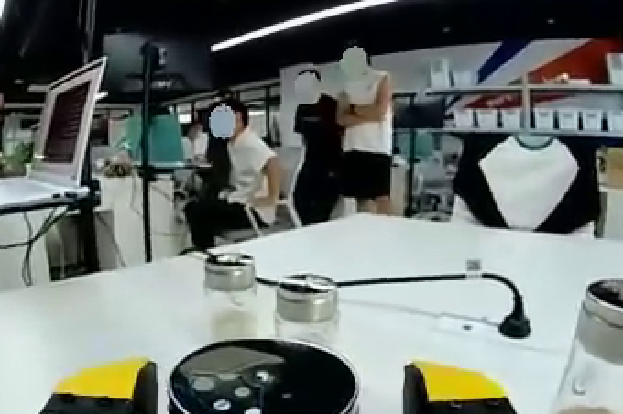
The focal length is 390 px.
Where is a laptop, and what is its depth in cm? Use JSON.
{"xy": [66, 119], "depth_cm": 69.3}
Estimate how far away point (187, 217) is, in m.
2.443
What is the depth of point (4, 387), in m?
0.229
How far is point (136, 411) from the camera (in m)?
0.074
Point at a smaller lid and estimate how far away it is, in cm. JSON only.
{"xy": [229, 270], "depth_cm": 32.0}
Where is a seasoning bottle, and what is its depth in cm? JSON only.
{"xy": [306, 297], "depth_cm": 26.0}
